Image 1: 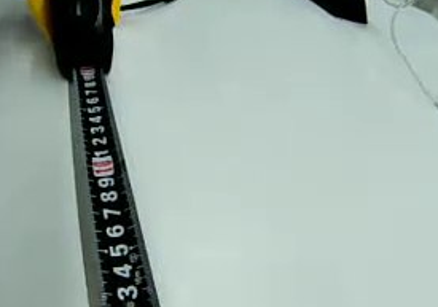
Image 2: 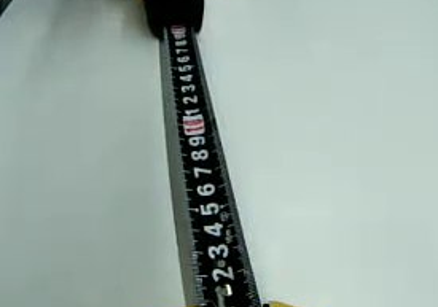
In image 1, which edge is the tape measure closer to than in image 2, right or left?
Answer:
left
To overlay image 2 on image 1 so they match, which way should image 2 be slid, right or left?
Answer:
left
